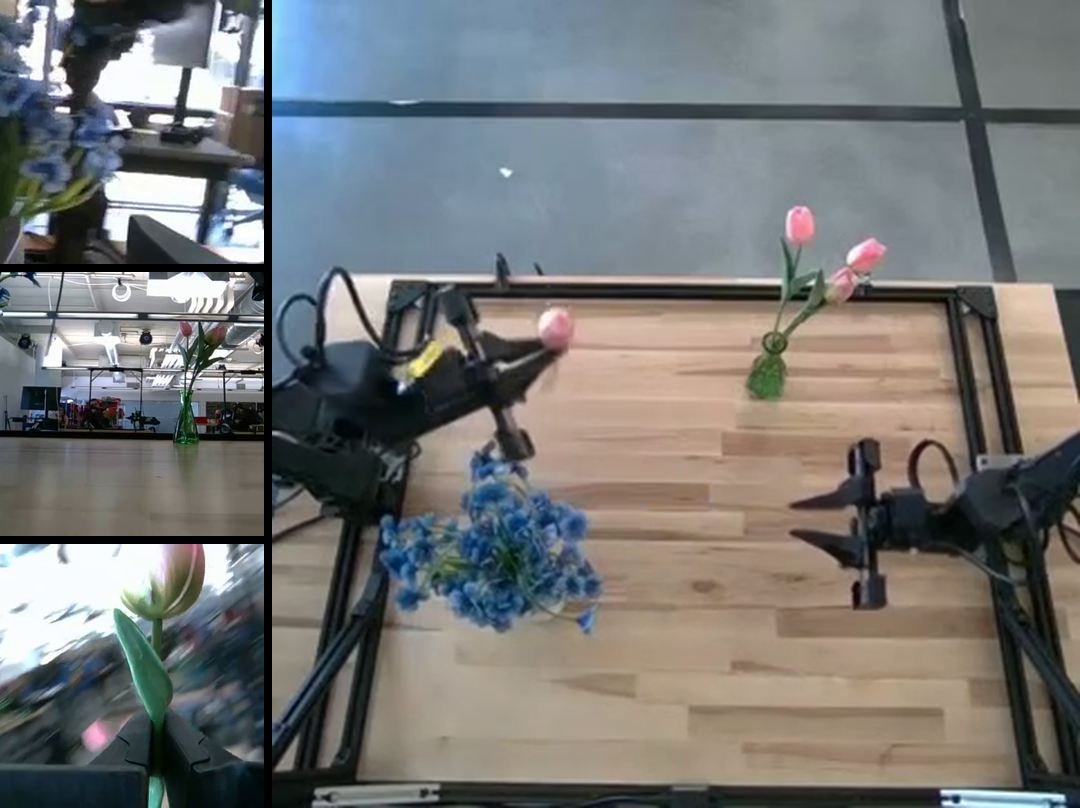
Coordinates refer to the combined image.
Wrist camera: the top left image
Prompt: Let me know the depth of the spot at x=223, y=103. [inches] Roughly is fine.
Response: 104 inches

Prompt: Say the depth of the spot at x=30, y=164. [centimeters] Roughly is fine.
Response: 36 centimeters

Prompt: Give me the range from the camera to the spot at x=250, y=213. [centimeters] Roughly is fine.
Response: 382 centimeters

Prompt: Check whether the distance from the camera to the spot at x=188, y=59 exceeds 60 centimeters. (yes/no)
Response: yes

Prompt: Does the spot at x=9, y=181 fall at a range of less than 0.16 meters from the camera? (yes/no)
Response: no

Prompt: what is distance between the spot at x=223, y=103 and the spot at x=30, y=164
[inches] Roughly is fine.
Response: 93 inches

